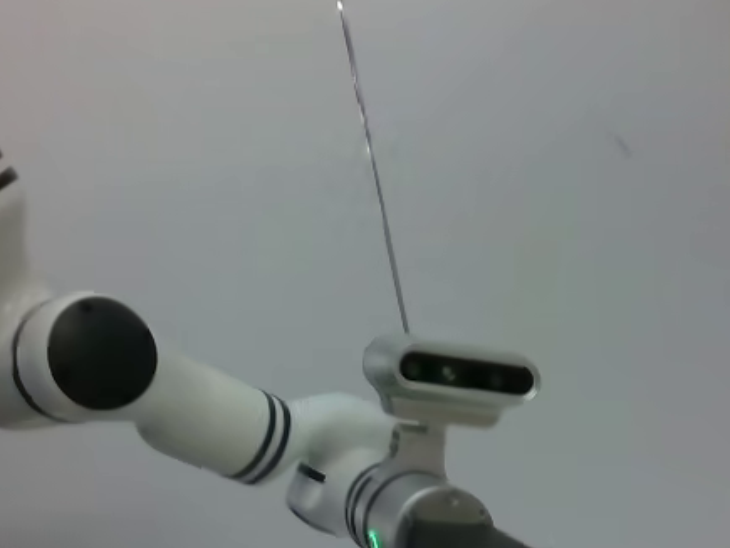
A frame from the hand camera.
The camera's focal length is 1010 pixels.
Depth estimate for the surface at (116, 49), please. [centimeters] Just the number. 90
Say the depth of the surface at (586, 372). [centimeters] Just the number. 94
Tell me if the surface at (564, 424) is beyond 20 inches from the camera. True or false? True
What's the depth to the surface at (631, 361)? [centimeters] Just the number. 95
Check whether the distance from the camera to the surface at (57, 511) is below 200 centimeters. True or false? True
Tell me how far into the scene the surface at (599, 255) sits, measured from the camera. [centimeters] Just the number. 95
